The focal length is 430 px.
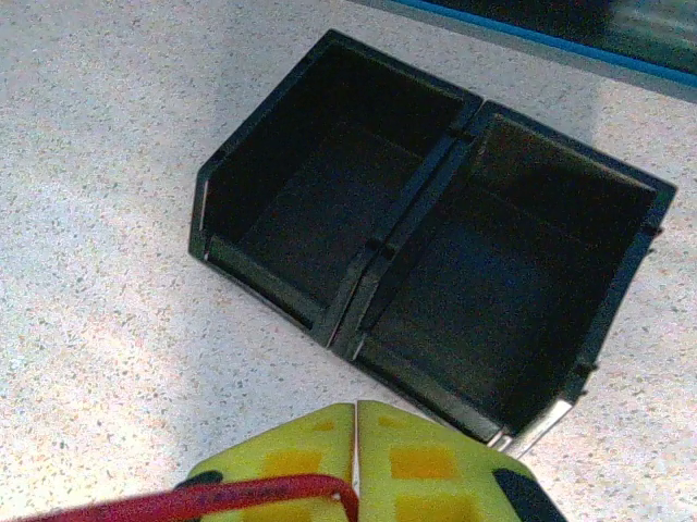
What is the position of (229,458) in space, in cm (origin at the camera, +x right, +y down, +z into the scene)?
(-1.9, 3.0, 6.7)

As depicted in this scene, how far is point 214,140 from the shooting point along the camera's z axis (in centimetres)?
36.4

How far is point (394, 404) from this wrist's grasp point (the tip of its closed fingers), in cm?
19.6

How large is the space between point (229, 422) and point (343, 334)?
0.103 m

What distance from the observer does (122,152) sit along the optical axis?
1.198ft

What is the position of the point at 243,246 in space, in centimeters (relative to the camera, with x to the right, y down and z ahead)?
(-8.1, -1.4, 32.2)

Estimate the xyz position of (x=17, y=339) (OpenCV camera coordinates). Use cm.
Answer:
(-24.4, 5.5, 31.0)

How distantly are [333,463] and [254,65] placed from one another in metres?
0.400

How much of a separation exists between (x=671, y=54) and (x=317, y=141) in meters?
0.316

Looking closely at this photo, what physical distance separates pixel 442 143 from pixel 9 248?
1.129ft

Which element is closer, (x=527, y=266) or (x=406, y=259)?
(x=406, y=259)

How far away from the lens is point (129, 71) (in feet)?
1.308

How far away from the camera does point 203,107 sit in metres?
0.378

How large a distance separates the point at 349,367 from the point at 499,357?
10.0 centimetres

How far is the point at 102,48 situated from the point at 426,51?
0.312 metres

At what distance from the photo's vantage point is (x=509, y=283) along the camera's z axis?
11.82 inches

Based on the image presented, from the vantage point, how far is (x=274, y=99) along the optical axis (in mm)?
276

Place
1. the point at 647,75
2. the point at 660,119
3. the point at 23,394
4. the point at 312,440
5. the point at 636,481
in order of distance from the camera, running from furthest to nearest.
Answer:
1. the point at 647,75
2. the point at 660,119
3. the point at 23,394
4. the point at 636,481
5. the point at 312,440

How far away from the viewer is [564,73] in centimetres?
36.8

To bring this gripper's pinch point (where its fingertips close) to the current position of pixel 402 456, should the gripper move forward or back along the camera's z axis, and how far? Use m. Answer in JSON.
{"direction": "back", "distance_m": 0.022}

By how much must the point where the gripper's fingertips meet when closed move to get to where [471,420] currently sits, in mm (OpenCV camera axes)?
(66, 52, 145)

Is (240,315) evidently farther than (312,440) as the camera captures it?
Yes

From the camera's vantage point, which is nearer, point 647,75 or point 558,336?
point 558,336

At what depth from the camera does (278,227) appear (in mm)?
327

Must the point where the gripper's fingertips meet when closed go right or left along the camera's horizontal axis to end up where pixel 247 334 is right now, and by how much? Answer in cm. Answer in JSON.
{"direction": "left", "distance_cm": 7.4}

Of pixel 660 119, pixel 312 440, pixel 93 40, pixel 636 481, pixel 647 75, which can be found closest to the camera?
pixel 312 440

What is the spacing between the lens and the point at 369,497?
0.186 feet
